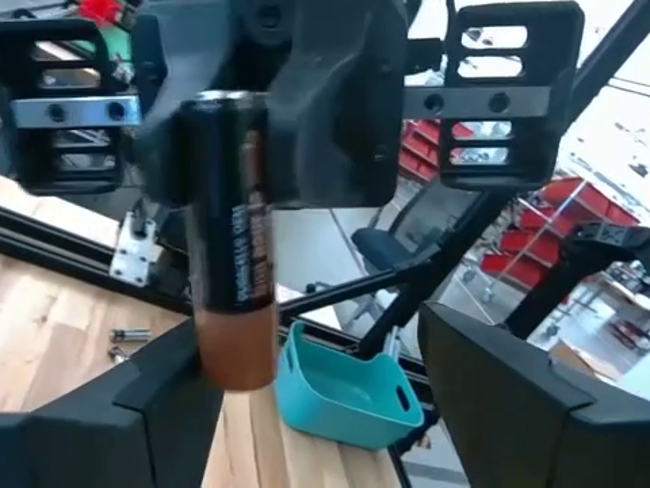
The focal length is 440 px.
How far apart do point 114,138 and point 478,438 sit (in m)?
0.144

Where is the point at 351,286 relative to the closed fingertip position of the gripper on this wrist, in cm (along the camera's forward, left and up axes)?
(57.9, -3.8, -4.7)

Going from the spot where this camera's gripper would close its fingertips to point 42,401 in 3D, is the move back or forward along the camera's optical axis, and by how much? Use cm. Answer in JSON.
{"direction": "forward", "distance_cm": 29.7}

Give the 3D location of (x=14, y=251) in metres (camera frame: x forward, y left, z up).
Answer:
(0.531, 0.400, -0.010)

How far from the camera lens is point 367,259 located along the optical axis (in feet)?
8.632

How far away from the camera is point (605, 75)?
1.951ft

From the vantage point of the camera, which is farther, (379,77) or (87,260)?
(87,260)

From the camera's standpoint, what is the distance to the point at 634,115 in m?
3.799

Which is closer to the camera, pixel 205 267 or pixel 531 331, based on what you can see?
pixel 205 267

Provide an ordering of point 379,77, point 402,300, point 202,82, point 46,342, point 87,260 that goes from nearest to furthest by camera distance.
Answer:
point 202,82 → point 379,77 → point 46,342 → point 87,260 → point 402,300

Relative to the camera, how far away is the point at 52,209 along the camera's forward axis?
2.127 ft

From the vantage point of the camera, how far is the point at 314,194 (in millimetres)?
93

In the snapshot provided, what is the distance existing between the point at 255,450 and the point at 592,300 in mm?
5126

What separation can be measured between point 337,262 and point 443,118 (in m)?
3.432

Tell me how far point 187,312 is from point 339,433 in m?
0.274

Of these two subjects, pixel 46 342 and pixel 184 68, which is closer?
pixel 184 68

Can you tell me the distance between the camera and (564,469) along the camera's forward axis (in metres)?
0.062

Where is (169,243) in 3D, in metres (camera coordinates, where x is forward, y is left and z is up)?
(0.598, 0.217, 0.001)

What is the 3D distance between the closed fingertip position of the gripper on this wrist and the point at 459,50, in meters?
0.093

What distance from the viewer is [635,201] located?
3.961 meters

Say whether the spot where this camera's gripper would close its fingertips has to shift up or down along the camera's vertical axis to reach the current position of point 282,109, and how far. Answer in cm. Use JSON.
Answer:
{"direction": "up", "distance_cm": 4.3}

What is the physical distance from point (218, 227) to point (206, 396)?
1.41 inches

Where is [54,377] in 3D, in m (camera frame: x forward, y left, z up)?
(0.436, 0.283, -0.140)

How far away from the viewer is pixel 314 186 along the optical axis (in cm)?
9.3

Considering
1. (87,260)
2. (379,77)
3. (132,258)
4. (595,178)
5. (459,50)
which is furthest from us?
(595,178)

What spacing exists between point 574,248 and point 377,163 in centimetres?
64.6

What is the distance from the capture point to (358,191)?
0.402 feet
